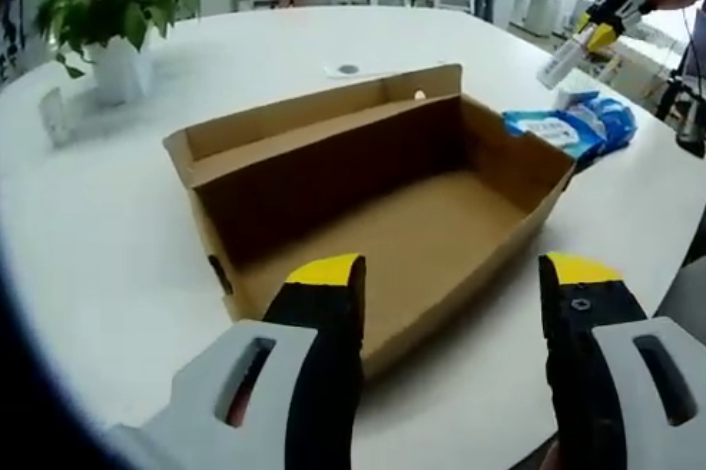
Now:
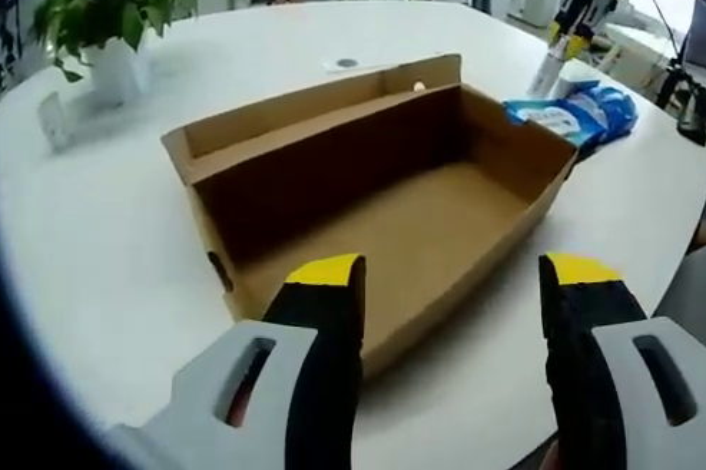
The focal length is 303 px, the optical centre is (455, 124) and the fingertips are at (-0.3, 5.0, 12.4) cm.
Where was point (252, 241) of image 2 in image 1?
[253, 244]
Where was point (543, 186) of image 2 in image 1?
[541, 197]
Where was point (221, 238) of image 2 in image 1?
[221, 241]
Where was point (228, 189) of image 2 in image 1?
[229, 193]
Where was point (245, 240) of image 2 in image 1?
[245, 242]
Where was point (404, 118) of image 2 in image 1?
[404, 126]
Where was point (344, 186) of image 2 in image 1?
[344, 192]
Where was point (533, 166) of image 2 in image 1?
[531, 177]
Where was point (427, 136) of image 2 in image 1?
[427, 145]
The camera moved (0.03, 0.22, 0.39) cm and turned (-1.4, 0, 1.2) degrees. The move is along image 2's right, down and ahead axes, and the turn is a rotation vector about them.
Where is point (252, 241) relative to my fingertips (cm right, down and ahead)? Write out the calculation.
Match in image 1: (253, 244)
Lens distortion: too large to triangulate
Depth by eye ≈ 20.5 cm
Right of the camera ≈ -17.6 cm
Down from the camera ≈ 10.1 cm
From the fingertips = (right, down, depth) - fingertips = (-17.6, 10.1, 20.5) - (-0.3, 5.0, 12.4) = (-17.3, 5.1, 8.1) cm
Would closing now pinch that exact spot? no
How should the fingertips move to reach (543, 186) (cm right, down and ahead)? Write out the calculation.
Match in image 1: (541, 197)
Lens distortion: small
Corrected for the turn = (541, 197) rotated by (1.4, 0, -1.2) degrees = (542, 187)
Shift in x = 542 - 543 = -1 px, too small to triangulate
Depth by eye ≈ 30.6 cm
Right of the camera ≈ 9.3 cm
Down from the camera ≈ 6.6 cm
From the fingertips = (right, down, depth) - fingertips = (9.3, 6.6, 30.6) - (-0.3, 5.0, 12.4) = (9.6, 1.6, 18.2) cm
Would closing now pinch that exact spot? no
